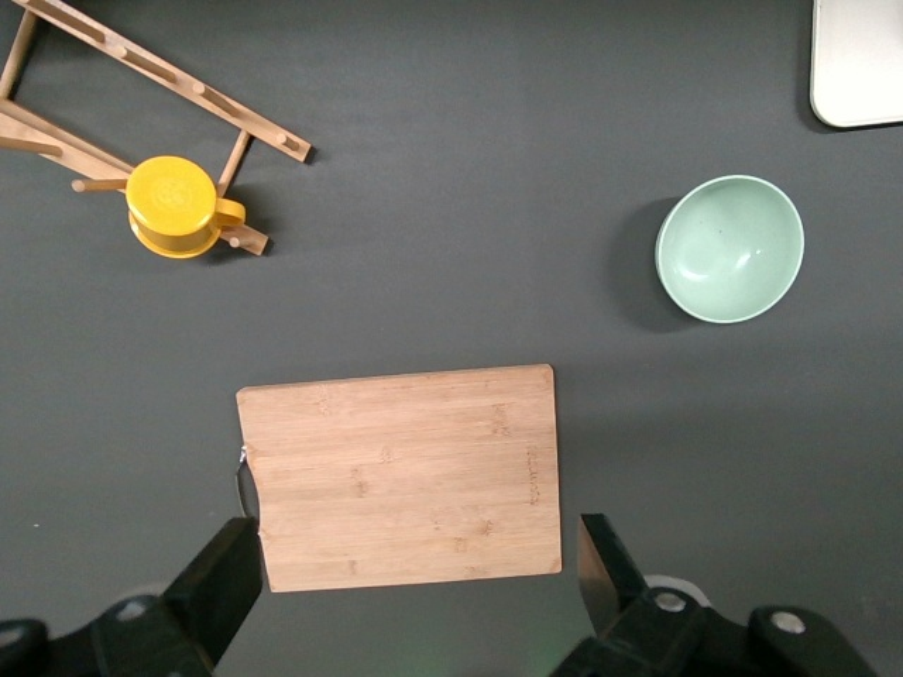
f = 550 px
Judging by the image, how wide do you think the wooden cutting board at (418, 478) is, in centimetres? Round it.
For the wooden cutting board at (418, 478), the width is 33 centimetres.
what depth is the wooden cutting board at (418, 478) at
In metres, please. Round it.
Seen from the camera, the wooden cutting board at (418, 478) lies at a depth of 0.59 metres.
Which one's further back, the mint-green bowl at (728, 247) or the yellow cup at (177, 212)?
From the camera's viewpoint, the farther of the mint-green bowl at (728, 247) and the yellow cup at (177, 212) is the mint-green bowl.
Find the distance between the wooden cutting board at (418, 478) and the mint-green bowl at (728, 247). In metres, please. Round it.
Straight-line distance, the wooden cutting board at (418, 478) to the mint-green bowl at (728, 247): 0.40 metres.
